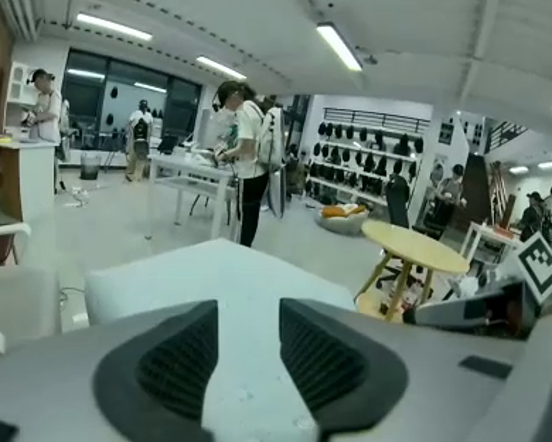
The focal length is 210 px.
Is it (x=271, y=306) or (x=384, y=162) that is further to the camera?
(x=384, y=162)

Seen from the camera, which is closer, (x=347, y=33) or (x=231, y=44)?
(x=347, y=33)

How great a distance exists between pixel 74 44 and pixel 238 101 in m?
4.306

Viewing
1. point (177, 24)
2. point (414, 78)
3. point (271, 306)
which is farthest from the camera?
point (414, 78)

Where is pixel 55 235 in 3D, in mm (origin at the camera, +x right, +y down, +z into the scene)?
(-1880, 186, 1281)

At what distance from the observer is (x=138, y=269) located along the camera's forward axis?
0.452 m

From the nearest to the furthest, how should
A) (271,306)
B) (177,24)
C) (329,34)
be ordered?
(271,306) < (329,34) < (177,24)

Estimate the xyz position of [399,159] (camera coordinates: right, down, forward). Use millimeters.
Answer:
(2176, -1019, 3413)

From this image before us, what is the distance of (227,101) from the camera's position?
1.459 metres

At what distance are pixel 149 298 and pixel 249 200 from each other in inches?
50.96

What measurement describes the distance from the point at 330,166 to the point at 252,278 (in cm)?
388.1

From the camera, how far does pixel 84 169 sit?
8.719 ft

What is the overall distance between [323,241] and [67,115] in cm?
372.6

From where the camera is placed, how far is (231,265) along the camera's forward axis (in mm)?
598

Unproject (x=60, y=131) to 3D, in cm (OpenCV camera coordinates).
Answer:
(-256.2, -103.2, 163.6)

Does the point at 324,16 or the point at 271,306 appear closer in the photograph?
the point at 271,306

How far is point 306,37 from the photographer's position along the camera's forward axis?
8.506 ft

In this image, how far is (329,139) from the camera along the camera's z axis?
4009mm

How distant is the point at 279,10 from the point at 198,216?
2962mm

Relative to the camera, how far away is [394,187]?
1.999 meters

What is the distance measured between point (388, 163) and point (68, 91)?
637.0 centimetres

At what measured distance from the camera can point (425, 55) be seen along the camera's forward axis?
221.2cm

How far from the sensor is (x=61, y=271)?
1010 mm
